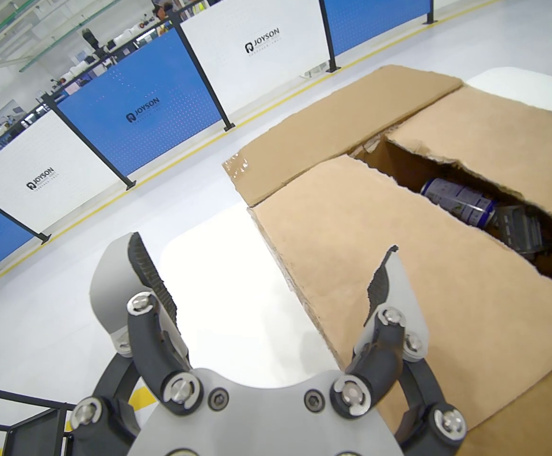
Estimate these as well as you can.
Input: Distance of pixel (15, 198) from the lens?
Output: 2.26 m.
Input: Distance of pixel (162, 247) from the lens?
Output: 1.71 m.
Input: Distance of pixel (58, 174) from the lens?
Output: 2.33 m.
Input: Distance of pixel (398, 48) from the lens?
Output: 2.57 m.
